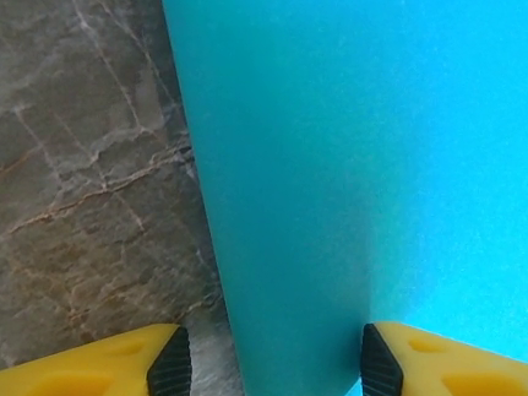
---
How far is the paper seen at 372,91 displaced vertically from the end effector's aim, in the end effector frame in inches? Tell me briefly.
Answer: A correction of 2 inches up.
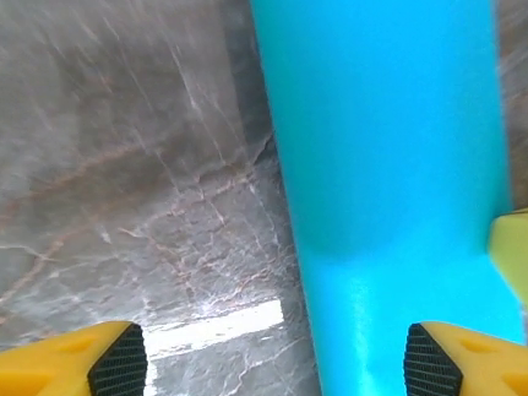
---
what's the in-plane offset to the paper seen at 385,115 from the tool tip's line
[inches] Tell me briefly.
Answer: Translate 1 inch right and 1 inch up.
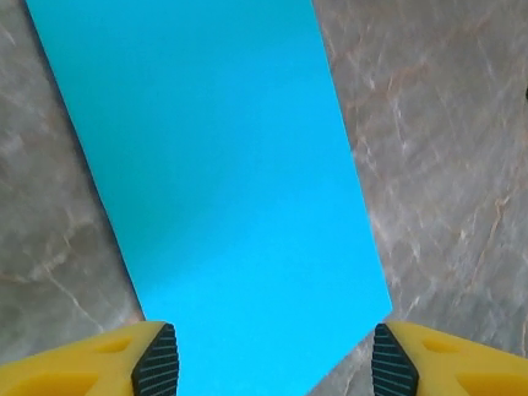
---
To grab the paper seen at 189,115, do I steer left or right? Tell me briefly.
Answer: Confirmed: left.
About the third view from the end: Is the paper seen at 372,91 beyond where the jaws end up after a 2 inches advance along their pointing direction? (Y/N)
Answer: N
